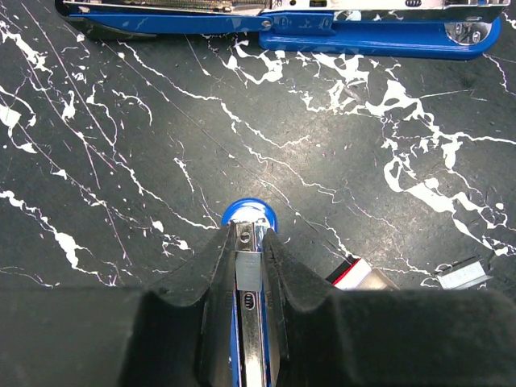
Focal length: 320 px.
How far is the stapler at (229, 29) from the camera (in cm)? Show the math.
Real span: about 28.3 cm
Edge pixels: (77, 29), (500, 29)
Apparent span = 500 - 77 = 423 px
Depth = focal length * real span / apparent span = 320 * 28.3 / 423 = 21.4 cm
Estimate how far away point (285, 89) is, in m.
0.216
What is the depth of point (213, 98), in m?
0.221
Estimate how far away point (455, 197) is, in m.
0.201
